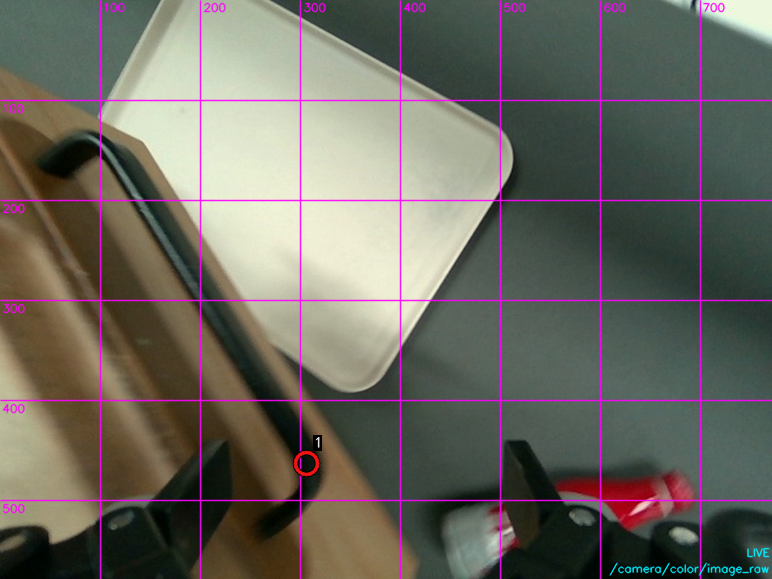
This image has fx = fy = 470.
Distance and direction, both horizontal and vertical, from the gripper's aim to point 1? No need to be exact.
2 centimeters left, then 0 centimeters down
